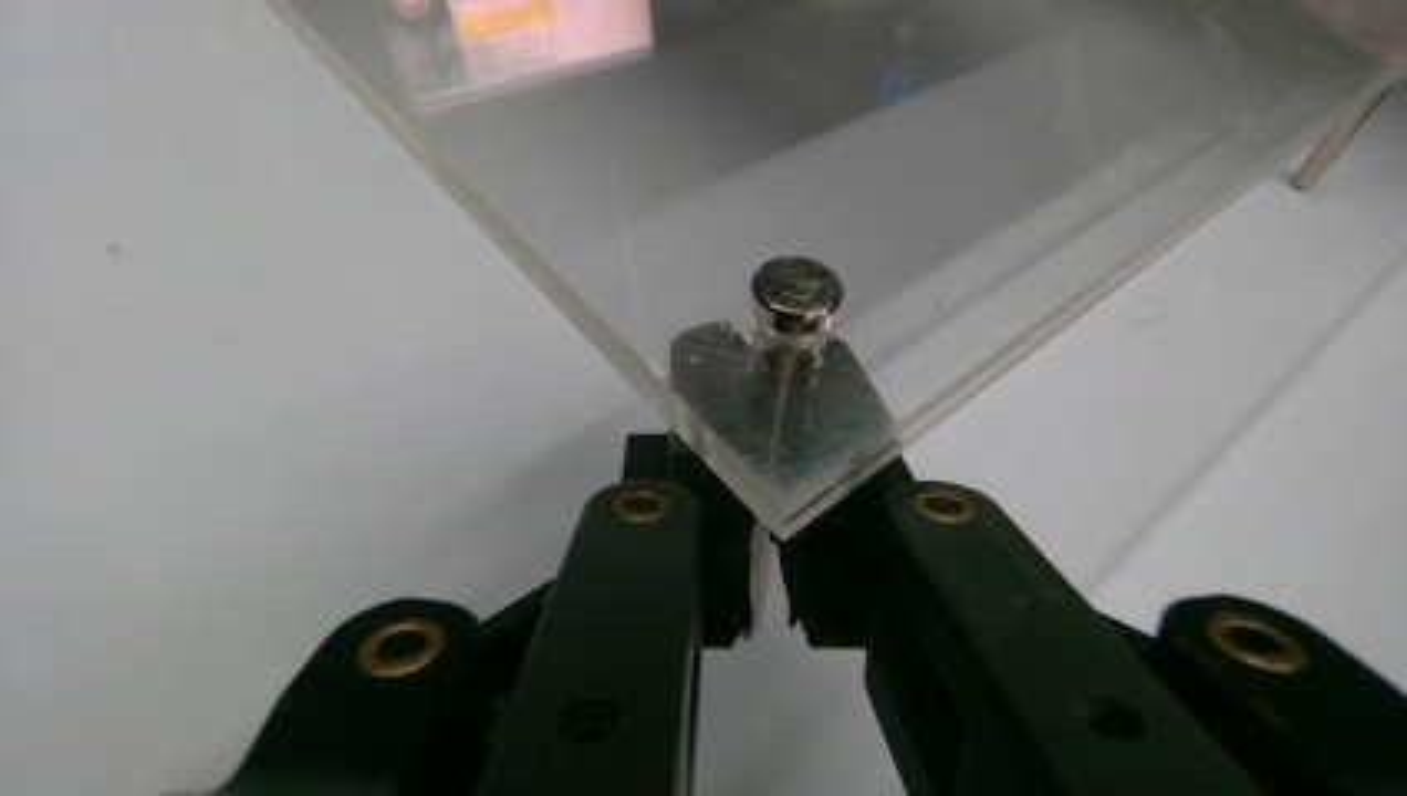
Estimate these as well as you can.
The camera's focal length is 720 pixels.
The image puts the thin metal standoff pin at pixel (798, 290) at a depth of 8 cm.
